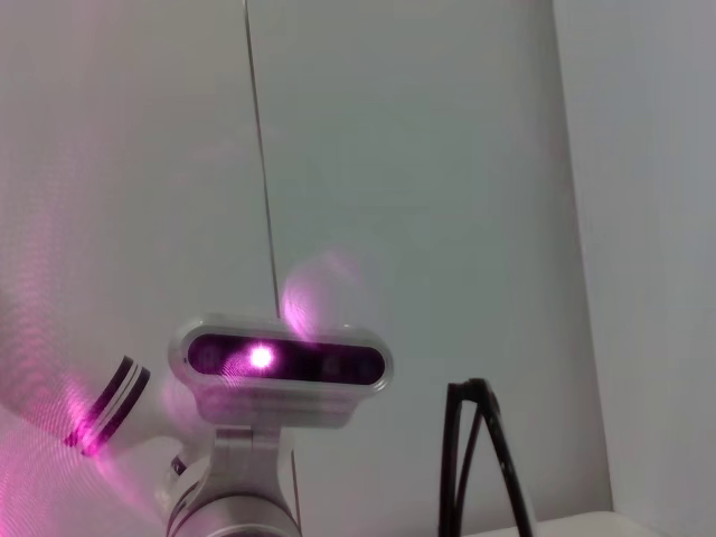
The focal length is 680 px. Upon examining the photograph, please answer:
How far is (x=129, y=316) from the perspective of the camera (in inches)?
27.30

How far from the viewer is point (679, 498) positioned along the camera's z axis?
70.0cm

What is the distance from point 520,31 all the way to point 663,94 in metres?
0.217

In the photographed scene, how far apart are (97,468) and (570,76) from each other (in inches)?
27.03

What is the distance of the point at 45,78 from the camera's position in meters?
0.676

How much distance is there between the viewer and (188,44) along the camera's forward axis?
0.710 meters

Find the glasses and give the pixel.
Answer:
(506, 459)

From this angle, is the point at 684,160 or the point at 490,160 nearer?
the point at 684,160

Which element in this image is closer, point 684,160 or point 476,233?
point 684,160

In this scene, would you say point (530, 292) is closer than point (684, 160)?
No

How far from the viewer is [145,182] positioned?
0.699m

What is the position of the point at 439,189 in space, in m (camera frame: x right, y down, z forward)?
(0.085, -0.093, 0.781)

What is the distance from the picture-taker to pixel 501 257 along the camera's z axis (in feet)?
2.621

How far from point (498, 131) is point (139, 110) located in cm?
40.3

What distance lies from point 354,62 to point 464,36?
0.460 ft

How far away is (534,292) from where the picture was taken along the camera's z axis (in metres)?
0.808

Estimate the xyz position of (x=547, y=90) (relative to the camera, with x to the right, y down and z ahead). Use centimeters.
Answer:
(22.0, -21.8, 82.4)

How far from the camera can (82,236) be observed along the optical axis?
0.685m
